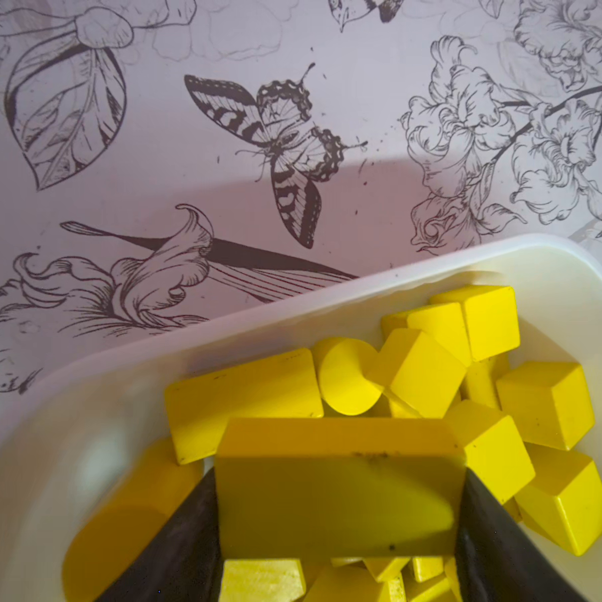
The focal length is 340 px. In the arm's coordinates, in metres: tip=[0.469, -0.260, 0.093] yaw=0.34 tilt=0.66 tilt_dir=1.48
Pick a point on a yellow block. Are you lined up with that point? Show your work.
Yellow block: at (334, 500)
Where the gripper would land if lowered vertically: (341, 486)
Offset right in the picture ≈ -0.007 m
Offset up in the picture ≈ 0.004 m
Picture right, in the arm's axes = (cos(yaw), sin(yaw)) = (cos(0.34), sin(0.34)) = (0.943, 0.333)
Picture up, in the arm's axes = (-sin(yaw), cos(yaw)) = (-0.333, 0.943)
Move = offset right · picture right + offset up · picture up = -0.007 · (0.943, 0.333) + 0.004 · (-0.333, 0.943) = (-0.008, 0.001) m
Goal = tip + move = (0.469, -0.260) + (-0.008, 0.001) = (0.461, -0.259) m
Distance to move = √((-0.008)² + 0.001²) = 0.008 m
Lined up (within 0.02 m)? 0.008 < 0.02, so yes
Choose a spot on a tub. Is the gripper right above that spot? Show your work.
Tub: at (580, 291)
Where the gripper would land if lowered vertically: (341, 486)
Offset right in the picture ≈ 0.118 m
Offset up in the picture ≈ 0.058 m
Picture right, in the arm's axes = (cos(yaw), sin(yaw)) = (cos(0.34), sin(0.34)) = (0.943, 0.333)
Picture up, in the arm's axes = (-sin(yaw), cos(yaw)) = (-0.333, 0.943)
Move = offset right · picture right + offset up · picture up = 0.118 · (0.943, 0.333) + 0.058 · (-0.333, 0.943) = (0.092, 0.094) m
Goal = tip + move = (0.469, -0.260) + (0.092, 0.094) = (0.561, -0.166) m
Distance to move = √(0.092² + 0.094²) = 0.132 m
Lined up (within 0.02 m)? 0.132 ≥ 0.02, so no
